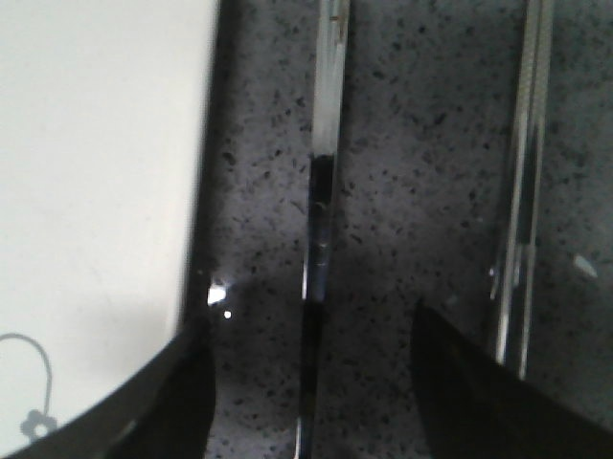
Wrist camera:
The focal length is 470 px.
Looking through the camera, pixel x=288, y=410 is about 13.9cm away.
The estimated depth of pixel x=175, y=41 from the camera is 13.5cm.
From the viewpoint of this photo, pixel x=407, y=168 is 13.5cm away.
